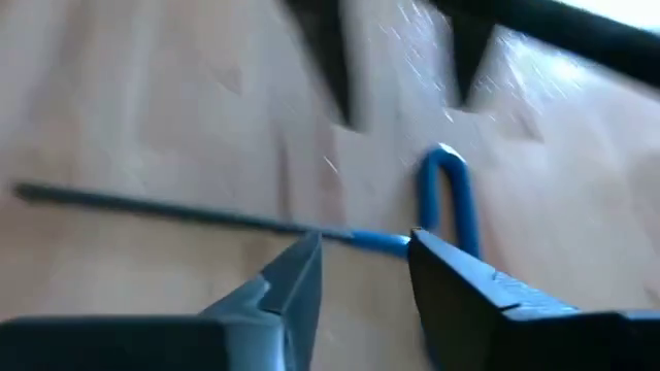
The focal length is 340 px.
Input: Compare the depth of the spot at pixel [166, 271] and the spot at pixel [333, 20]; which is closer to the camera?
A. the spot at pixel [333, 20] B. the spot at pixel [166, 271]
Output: A
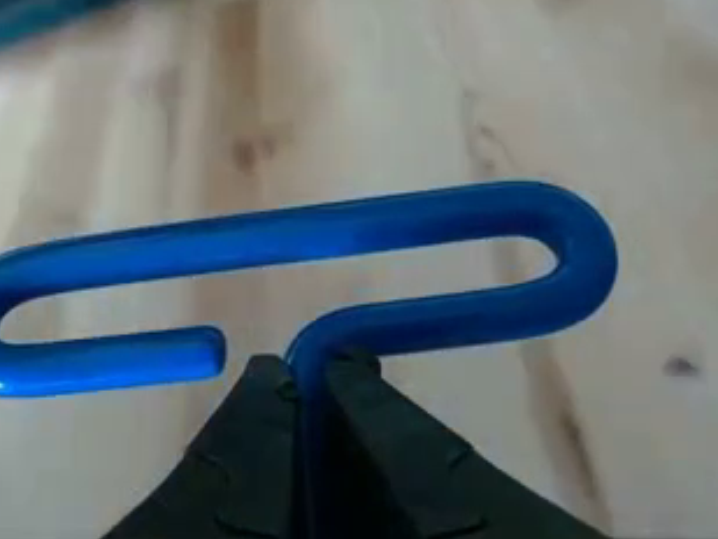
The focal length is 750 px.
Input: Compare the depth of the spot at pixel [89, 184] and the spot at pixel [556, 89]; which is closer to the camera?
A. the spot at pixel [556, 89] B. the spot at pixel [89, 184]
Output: A
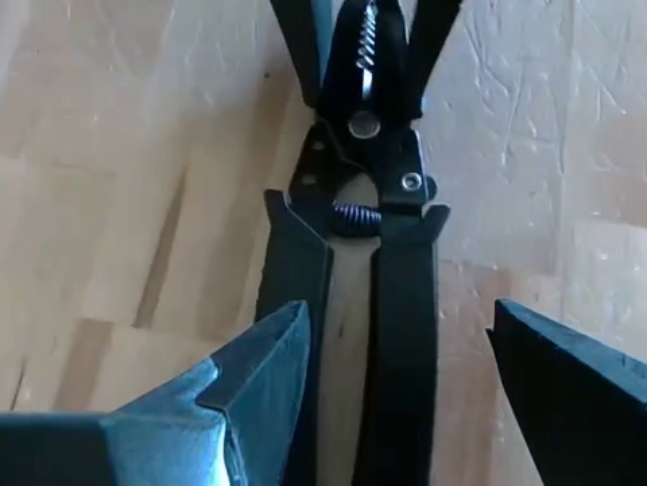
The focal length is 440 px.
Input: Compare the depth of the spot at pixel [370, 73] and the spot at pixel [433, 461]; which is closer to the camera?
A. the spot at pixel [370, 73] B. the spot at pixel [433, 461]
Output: B
